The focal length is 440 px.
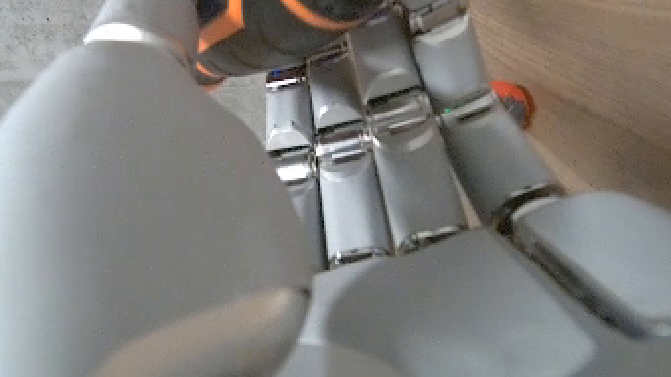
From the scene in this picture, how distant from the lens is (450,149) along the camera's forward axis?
0.353ft

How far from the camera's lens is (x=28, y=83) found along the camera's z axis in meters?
0.778

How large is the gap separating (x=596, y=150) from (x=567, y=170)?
27 mm

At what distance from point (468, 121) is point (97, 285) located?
0.087m

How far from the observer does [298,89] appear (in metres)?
0.125

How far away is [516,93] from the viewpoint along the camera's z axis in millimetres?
355

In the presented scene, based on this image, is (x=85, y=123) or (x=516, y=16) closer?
(x=85, y=123)

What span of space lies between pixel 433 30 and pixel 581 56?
0.250m

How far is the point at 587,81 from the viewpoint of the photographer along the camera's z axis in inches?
12.27

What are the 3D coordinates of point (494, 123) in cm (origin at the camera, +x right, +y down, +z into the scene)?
(3.4, -1.4, 10.4)

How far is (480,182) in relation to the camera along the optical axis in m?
0.102

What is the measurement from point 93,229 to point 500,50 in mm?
408

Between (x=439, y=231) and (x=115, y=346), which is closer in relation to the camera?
(x=115, y=346)

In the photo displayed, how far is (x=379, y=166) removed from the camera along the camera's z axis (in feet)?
0.362

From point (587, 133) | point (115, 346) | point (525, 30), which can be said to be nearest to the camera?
point (115, 346)

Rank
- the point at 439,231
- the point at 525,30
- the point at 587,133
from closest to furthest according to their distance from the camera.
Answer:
the point at 439,231 → the point at 587,133 → the point at 525,30

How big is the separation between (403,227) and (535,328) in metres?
0.043

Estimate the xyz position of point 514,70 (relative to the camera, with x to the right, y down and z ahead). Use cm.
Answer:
(14.1, -9.0, 38.3)

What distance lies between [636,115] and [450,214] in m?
0.230

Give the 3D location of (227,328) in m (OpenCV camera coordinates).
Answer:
(-0.012, 0.014, 0.046)

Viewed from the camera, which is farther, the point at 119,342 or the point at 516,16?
the point at 516,16

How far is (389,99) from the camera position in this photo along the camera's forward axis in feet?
0.364

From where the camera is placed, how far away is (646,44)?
0.271 metres
